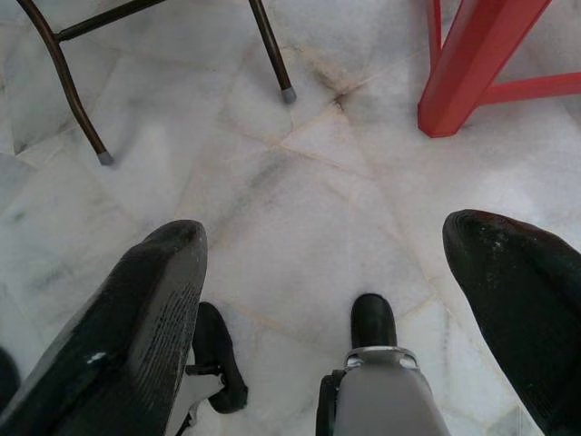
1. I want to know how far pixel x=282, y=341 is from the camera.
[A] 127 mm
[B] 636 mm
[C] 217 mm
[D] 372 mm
B
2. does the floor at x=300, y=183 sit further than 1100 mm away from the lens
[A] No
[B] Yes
A
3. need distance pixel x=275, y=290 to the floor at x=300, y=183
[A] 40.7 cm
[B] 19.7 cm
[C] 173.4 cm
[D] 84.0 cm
B
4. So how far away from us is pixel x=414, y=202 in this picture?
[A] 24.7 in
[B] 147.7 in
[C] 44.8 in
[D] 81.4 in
A
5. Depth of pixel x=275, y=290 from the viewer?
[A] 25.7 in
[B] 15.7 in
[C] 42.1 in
A
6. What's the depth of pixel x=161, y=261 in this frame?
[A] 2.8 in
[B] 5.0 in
A
